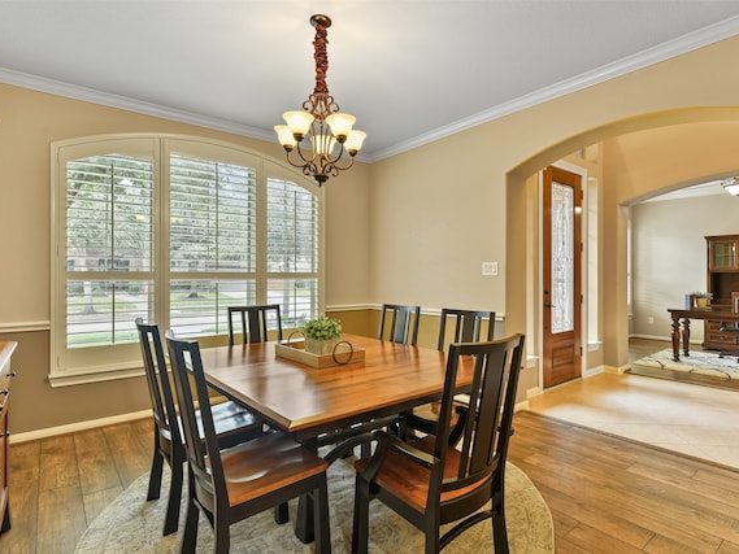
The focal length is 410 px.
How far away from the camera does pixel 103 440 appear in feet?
10.3

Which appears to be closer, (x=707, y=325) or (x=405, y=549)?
(x=405, y=549)

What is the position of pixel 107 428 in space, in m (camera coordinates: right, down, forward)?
(-2.10, 1.22, 3.37)

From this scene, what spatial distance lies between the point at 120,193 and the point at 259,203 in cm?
116

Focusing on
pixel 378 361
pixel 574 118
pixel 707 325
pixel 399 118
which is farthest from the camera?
pixel 707 325

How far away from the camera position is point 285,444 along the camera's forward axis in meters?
1.88

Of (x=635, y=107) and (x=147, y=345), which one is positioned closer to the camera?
(x=147, y=345)

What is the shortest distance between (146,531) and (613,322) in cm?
535

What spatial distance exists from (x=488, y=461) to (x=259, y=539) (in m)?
1.19

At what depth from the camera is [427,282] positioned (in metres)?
4.26

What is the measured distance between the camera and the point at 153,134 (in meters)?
3.52

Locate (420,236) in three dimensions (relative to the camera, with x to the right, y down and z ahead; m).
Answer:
(0.55, -0.43, 4.35)

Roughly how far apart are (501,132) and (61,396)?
4188 mm

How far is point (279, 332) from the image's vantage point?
323cm

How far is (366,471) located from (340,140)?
5.63 feet

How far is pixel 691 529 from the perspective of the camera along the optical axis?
1947mm

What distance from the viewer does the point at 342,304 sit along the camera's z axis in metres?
4.80

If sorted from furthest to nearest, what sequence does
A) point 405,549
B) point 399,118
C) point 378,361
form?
1. point 399,118
2. point 378,361
3. point 405,549

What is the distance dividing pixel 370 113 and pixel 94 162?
229 centimetres

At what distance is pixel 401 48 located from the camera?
259 centimetres

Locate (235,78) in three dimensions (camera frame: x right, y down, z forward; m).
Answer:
(-0.98, -1.47, 3.05)

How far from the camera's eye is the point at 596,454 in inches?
111

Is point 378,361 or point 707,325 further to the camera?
point 707,325
